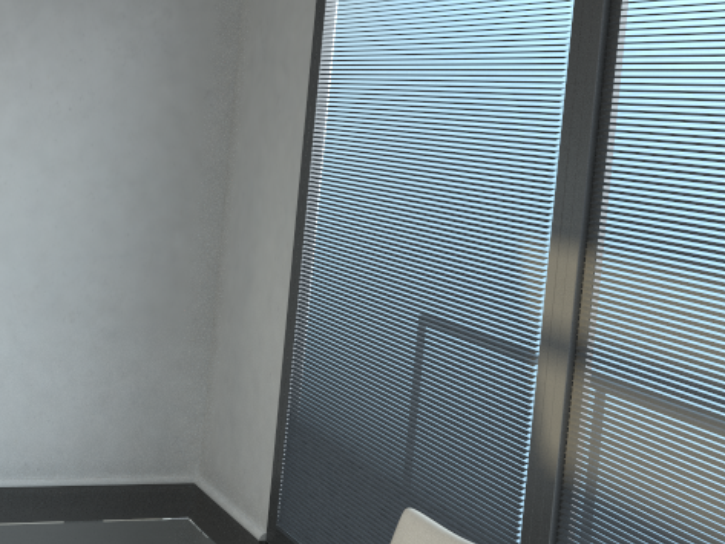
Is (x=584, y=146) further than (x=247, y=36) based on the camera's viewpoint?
No

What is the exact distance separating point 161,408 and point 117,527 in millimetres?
3150

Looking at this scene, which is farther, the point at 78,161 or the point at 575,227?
the point at 78,161

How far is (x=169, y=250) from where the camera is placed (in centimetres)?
642

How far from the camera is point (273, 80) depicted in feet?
19.7

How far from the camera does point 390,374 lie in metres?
4.88

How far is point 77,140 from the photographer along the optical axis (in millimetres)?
6158

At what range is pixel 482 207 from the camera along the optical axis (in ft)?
14.3

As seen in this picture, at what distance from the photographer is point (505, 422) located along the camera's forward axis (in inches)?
165

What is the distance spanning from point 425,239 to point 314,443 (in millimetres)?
1139

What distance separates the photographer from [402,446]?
4776mm

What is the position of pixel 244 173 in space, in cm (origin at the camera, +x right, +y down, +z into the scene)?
(-55, -45, 627)

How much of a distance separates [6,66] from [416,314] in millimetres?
2417

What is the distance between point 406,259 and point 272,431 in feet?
4.55

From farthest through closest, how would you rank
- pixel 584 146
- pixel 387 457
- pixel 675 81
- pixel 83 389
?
pixel 83 389, pixel 387 457, pixel 584 146, pixel 675 81

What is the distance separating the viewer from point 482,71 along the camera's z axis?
14.4ft

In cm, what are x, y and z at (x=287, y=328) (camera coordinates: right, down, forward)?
(-32, 24, 573)

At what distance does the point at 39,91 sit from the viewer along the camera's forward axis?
605cm

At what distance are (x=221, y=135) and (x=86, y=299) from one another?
3.28 feet

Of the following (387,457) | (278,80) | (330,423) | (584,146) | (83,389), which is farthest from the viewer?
(83,389)

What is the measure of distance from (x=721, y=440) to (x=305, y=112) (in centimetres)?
280

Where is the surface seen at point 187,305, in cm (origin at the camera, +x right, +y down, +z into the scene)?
(-84, 16, 650)
